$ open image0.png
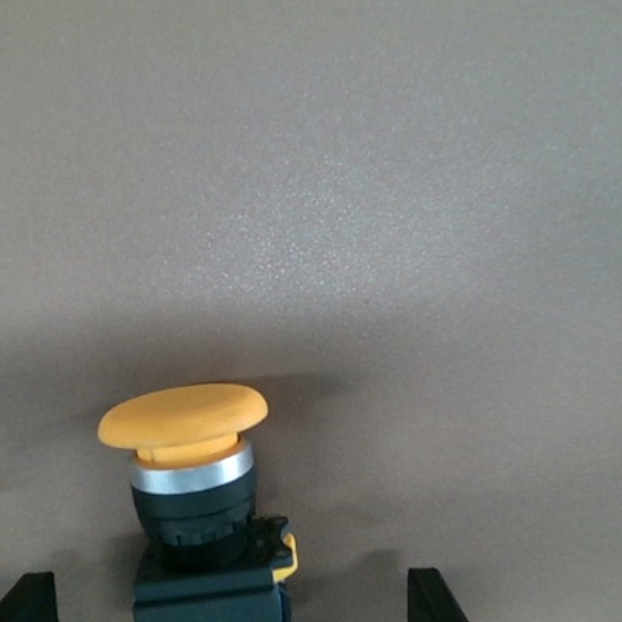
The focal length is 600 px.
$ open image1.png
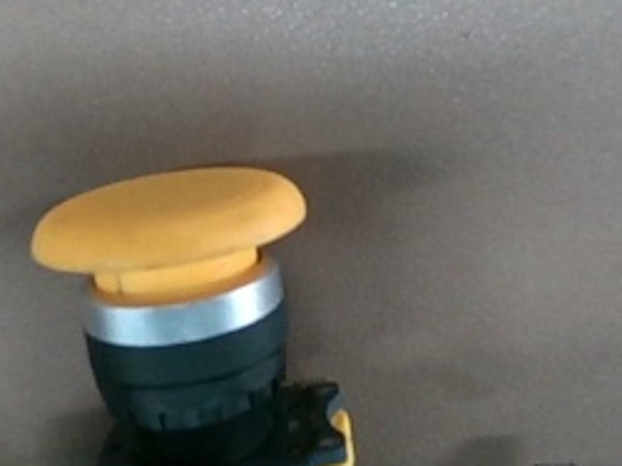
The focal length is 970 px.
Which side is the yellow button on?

left

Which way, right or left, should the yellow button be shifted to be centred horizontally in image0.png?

right

